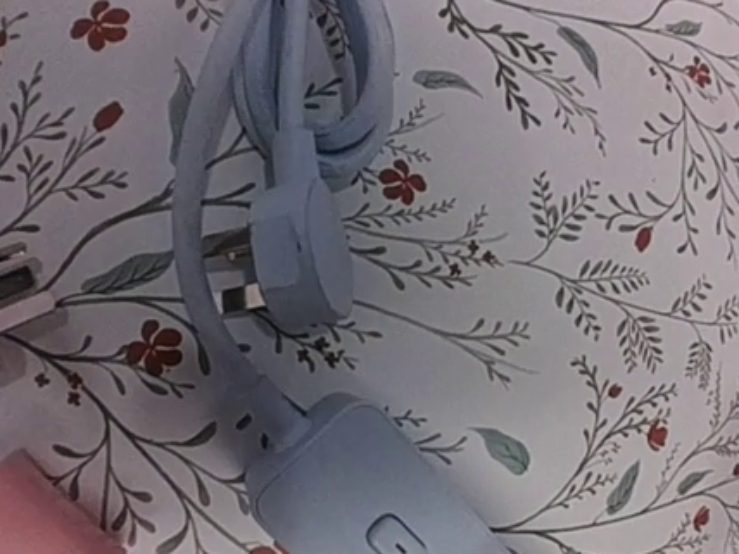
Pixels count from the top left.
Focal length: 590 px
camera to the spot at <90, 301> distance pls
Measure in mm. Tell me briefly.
The spot at <90, 301> appears at a camera distance of 150 millimetres.

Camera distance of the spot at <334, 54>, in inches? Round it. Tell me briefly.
The distance between the lens and the spot at <334, 54> is 7 inches.

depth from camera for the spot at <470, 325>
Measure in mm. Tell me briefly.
The spot at <470, 325> has a depth from the camera of 185 millimetres.

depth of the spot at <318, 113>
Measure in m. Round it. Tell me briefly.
From where the picture was taken, the spot at <318, 113> is about 0.17 metres away.

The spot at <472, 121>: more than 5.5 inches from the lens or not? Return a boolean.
true

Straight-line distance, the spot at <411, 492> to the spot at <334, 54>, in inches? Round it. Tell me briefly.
The real-world distance between the spot at <411, 492> and the spot at <334, 54> is approximately 5 inches.

